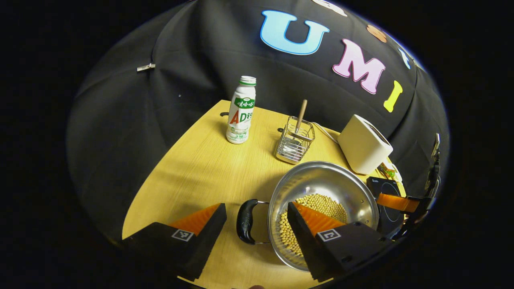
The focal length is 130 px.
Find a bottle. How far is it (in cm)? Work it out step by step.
Pixel: (241, 110)
Edges: (229, 107), (252, 112)
Size in pixels = √((252 - 229)² + (112 - 107)²) = 24 px
True size ≈ 5.4 cm
Depth = focal length × true size / size in pixels = 130 × 5.4 / 24 = 29.2 cm
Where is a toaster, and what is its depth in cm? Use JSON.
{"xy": [363, 144], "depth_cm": 34.8}
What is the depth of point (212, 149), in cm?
30.9
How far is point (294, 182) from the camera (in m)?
0.24
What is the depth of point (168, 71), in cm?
39.3
